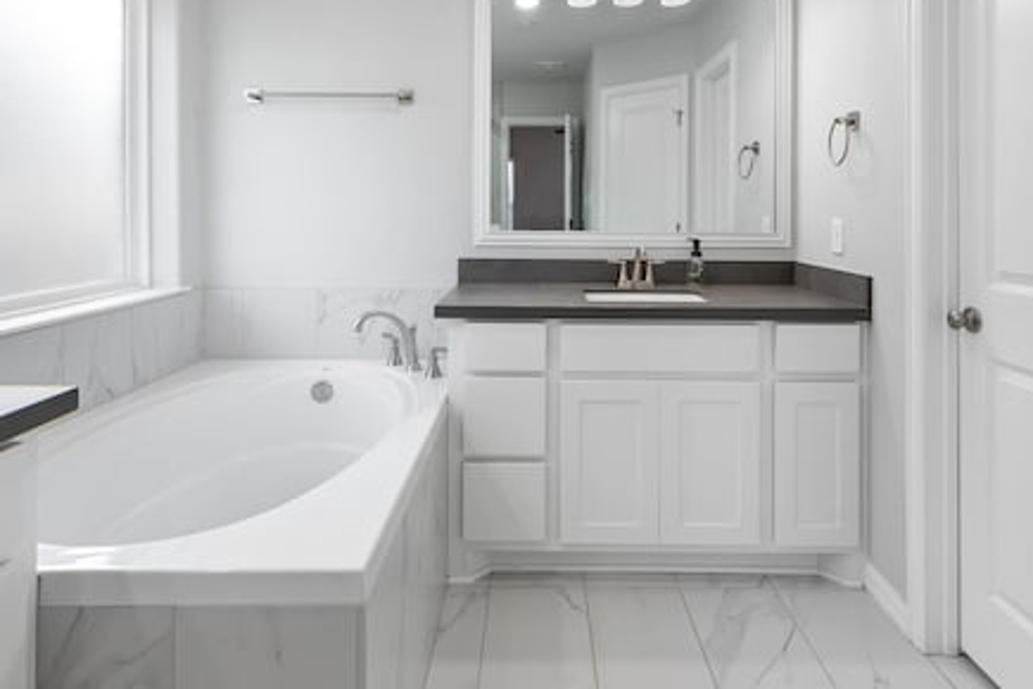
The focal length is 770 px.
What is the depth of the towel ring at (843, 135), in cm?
245.9
